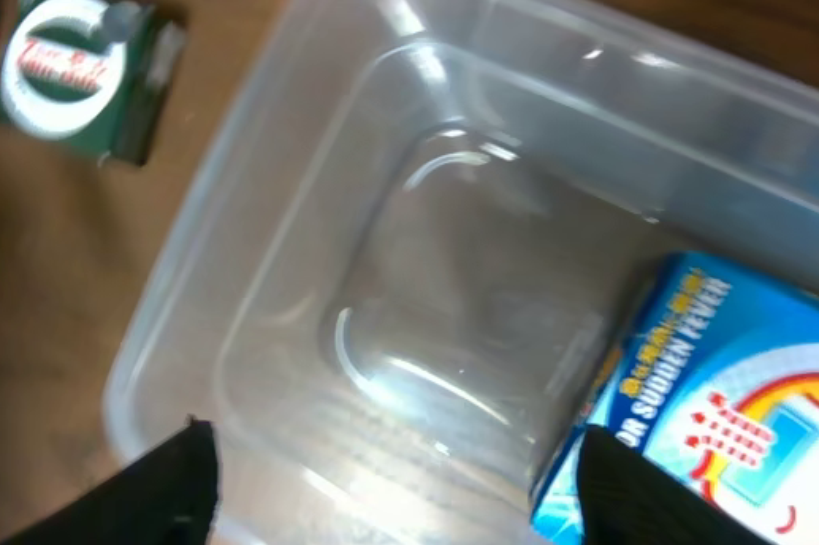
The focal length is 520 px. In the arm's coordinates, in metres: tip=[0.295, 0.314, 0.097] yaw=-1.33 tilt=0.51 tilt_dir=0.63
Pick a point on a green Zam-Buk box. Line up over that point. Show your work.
Green Zam-Buk box: pixel (92, 48)
Going straight down, the gripper lands at: (454, 379)
Gap right in the picture ≈ -0.143 m
Gap up in the picture ≈ 0.132 m
Picture right, in the arm's axes = (cos(yaw), sin(yaw)) = (cos(-1.33), sin(-1.33)) = (0.238, -0.971)
Picture up, in the arm's axes = (-sin(yaw), cos(yaw)) = (0.971, 0.238)
Move = gap right · picture right + gap up · picture up = -0.143 · (0.238, -0.971) + 0.132 · (0.971, 0.238) = (0.094, 0.170) m
New position = tip + move = (0.295, 0.314) + (0.094, 0.170) = (0.389, 0.484) m
Length of the move = √(0.094² + 0.170²) = 0.194 m
Lined up to begin with (within 0.02 m)? 0.194 ≥ 0.02, so no
